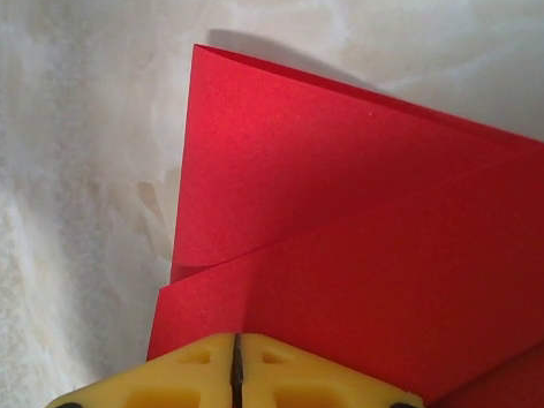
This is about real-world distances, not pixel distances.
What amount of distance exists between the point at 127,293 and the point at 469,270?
11.1cm

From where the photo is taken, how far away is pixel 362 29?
6.9 centimetres

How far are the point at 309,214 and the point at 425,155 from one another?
2.3 cm

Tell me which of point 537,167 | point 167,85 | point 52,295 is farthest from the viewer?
point 52,295

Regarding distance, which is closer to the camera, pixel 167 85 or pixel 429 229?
pixel 429 229

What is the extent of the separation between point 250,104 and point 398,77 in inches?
1.13

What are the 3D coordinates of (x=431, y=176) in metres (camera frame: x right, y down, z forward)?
(0.021, -0.004, 0.062)

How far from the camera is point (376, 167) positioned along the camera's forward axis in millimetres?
67

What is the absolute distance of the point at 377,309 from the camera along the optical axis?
71mm

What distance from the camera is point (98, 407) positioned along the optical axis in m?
0.062

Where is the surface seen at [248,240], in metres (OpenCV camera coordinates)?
(-0.005, 0.007, 0.090)

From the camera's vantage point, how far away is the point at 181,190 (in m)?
0.108

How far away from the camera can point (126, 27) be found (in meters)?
0.119

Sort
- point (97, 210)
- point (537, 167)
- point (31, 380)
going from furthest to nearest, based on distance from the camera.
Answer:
point (31, 380)
point (97, 210)
point (537, 167)

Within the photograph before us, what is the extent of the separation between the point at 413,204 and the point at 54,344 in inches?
7.94

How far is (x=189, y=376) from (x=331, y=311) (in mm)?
25

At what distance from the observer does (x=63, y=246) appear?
17.9cm

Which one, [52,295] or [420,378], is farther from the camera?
[52,295]

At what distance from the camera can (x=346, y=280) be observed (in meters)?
0.074

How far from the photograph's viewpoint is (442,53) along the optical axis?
0.201 ft

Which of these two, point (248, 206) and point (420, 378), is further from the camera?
point (248, 206)

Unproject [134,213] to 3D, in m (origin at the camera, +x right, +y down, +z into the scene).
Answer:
(-0.041, 0.003, 0.131)
